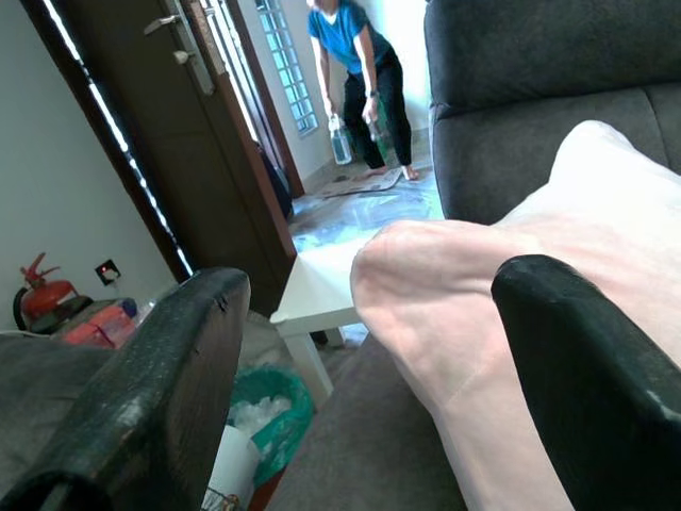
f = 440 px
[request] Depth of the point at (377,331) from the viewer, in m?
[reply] 0.302 m.
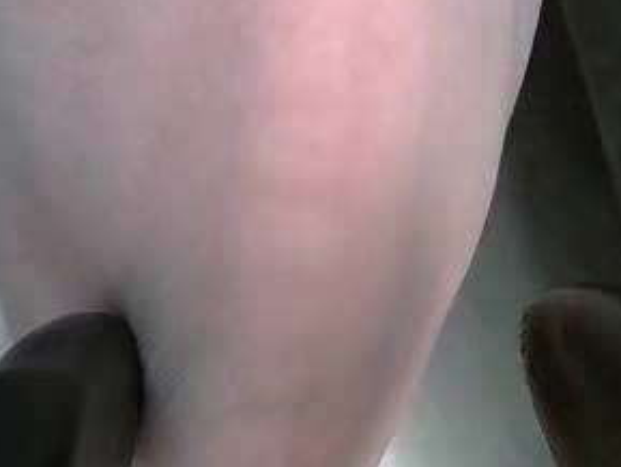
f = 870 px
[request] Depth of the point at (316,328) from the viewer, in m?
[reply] 0.083 m.
